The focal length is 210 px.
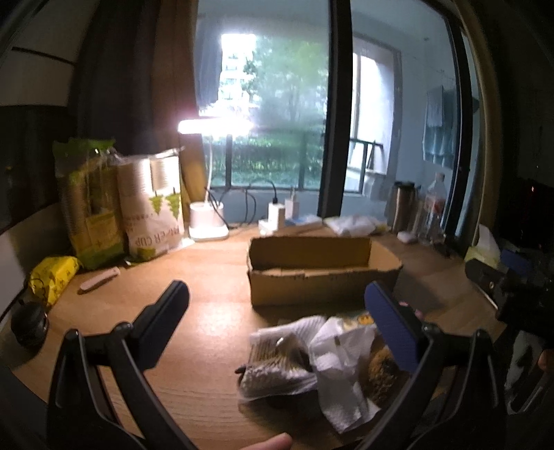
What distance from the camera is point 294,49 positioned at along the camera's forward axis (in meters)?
0.566

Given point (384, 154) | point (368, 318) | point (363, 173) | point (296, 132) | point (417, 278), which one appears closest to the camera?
point (368, 318)

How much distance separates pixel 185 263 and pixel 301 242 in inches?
9.51

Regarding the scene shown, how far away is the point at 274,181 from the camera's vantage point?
0.743 meters

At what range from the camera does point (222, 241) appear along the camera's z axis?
51.6cm

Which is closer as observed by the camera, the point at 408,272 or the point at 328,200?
the point at 408,272

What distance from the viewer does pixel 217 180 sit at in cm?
68.6

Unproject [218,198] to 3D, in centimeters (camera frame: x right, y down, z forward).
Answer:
(-16.2, -7.4, 59.6)

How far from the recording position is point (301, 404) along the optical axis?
0.163 metres

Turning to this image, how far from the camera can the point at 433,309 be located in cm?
28.6

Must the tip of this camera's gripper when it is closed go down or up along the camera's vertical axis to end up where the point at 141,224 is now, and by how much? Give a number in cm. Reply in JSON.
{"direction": "up", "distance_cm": 3.4}

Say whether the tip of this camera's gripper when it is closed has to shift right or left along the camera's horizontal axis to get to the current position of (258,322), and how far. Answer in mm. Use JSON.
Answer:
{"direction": "left", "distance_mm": 23}

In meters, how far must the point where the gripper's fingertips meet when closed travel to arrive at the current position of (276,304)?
0.208

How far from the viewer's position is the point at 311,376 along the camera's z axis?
160mm

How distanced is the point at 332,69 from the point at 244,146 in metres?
0.439

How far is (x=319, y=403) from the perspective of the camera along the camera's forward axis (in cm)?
15.5

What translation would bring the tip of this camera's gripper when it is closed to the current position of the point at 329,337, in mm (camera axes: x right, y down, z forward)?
(60, 90, 72)

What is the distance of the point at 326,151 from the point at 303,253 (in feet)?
1.496

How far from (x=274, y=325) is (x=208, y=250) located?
25.7 centimetres

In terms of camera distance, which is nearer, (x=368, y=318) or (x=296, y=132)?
(x=368, y=318)

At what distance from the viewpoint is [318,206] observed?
2.653 feet

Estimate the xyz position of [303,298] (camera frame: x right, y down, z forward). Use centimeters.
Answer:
(4.5, 11.6, 31.2)

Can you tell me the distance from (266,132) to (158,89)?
0.382 meters

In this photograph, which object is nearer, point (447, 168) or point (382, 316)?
point (382, 316)

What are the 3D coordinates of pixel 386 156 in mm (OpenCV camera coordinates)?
(1255, -748, 2061)

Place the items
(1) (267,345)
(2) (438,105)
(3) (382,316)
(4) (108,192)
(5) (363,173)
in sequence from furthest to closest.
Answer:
1. (5) (363,173)
2. (2) (438,105)
3. (4) (108,192)
4. (1) (267,345)
5. (3) (382,316)

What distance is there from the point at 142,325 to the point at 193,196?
0.538 m
